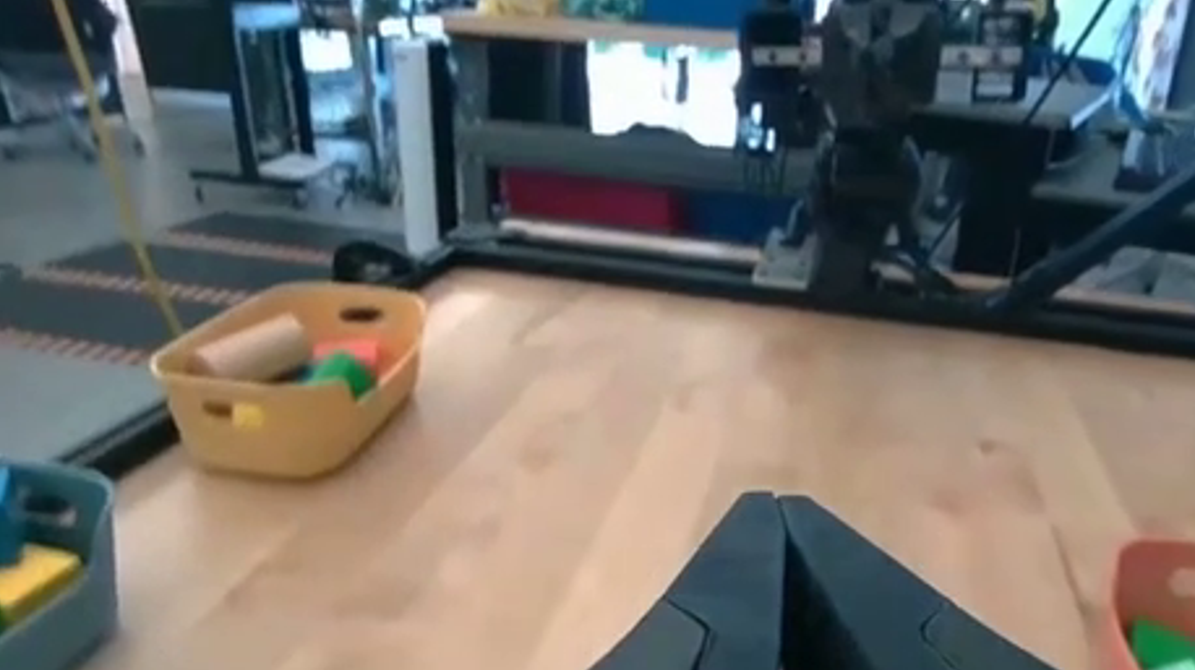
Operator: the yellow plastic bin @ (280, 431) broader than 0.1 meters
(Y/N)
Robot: Y.
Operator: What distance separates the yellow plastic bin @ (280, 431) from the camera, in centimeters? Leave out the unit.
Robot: 42.8
